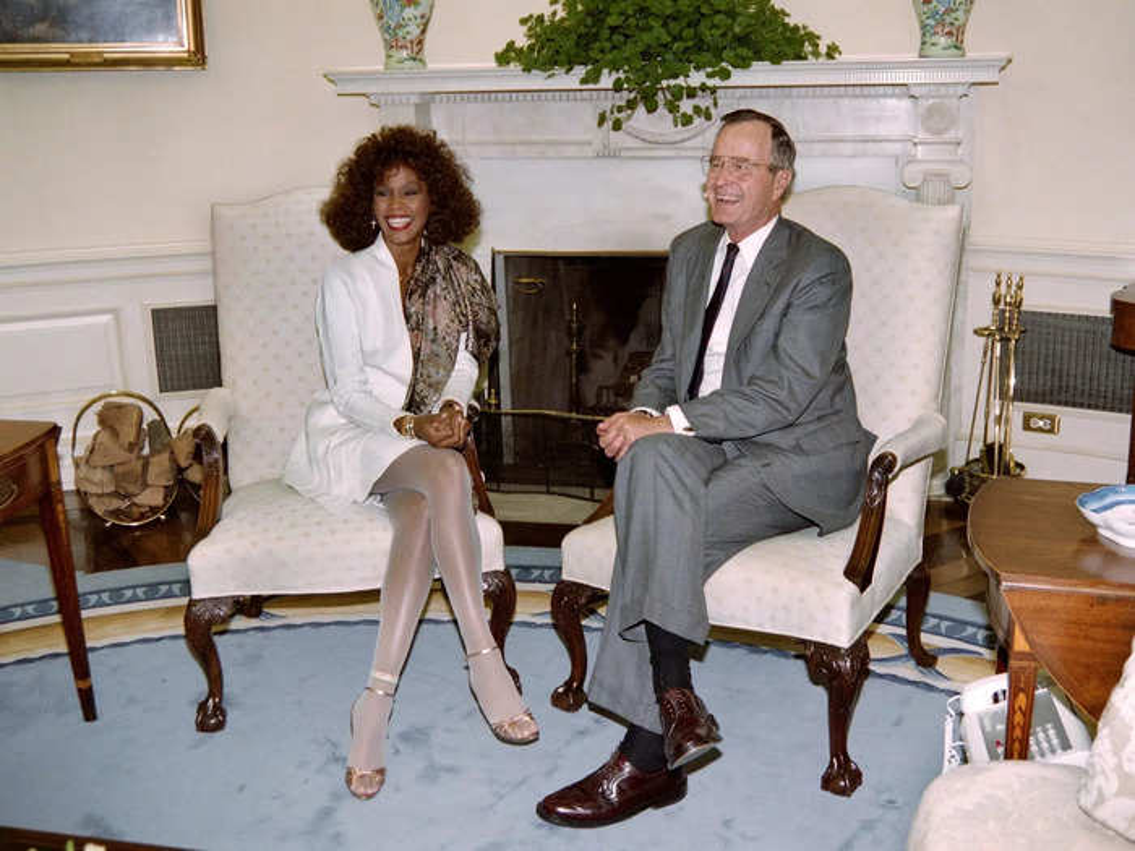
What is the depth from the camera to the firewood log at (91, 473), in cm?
412.5
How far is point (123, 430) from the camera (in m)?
4.230
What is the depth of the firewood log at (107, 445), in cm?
415.2
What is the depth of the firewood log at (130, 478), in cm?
414.1
